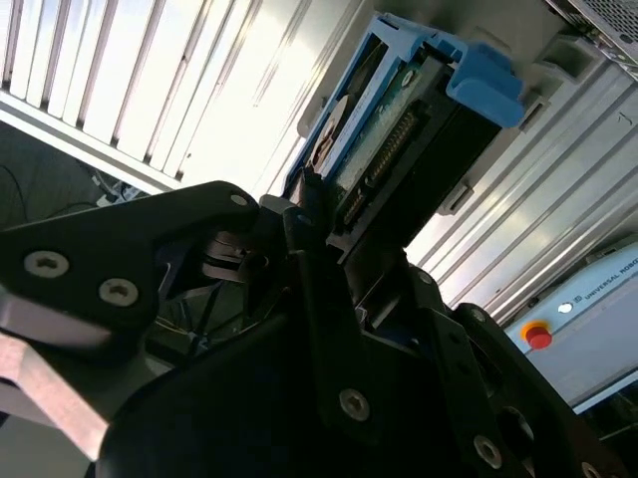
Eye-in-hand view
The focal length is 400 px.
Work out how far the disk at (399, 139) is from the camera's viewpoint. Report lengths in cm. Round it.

12

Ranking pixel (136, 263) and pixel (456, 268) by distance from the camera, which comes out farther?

pixel (456, 268)

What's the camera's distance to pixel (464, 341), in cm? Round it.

10

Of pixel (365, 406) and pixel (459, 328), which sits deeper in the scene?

pixel (459, 328)

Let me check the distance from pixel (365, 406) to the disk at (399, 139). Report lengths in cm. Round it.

8

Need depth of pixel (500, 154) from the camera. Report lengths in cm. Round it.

43

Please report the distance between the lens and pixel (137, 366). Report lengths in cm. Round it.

7

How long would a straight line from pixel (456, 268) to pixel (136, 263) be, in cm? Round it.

50

